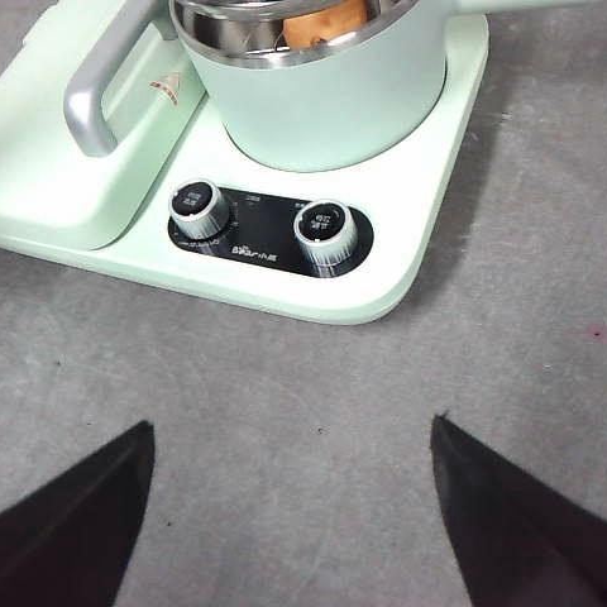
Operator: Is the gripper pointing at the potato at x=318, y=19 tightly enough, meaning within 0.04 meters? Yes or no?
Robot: no
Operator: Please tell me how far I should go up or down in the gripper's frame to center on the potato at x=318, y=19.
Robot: up 0.100 meters
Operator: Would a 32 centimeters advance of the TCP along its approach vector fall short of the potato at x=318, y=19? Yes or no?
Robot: no
